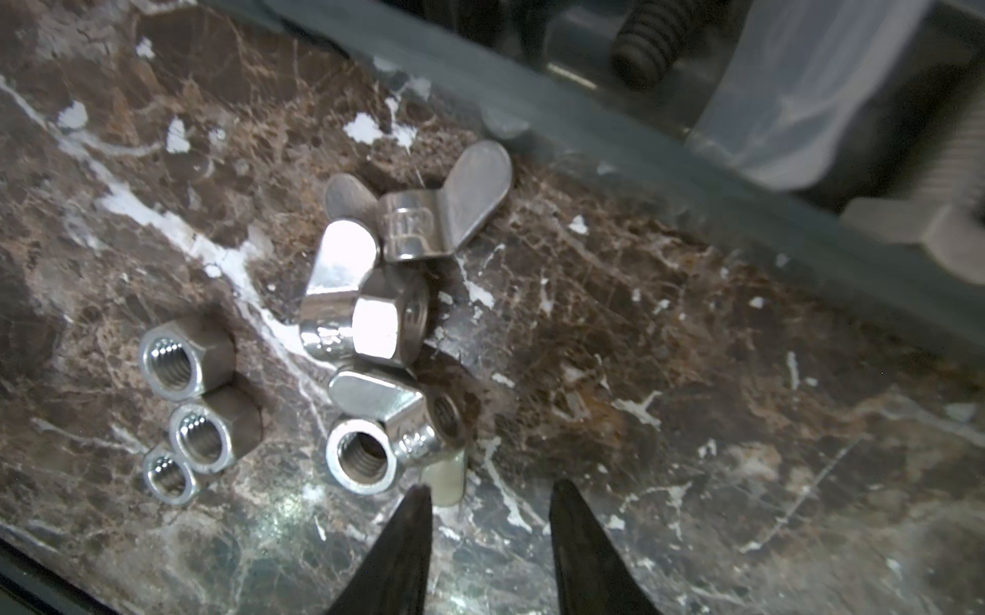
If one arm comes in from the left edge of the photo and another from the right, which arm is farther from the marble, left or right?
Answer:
left
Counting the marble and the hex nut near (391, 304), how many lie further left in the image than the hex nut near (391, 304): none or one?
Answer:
none
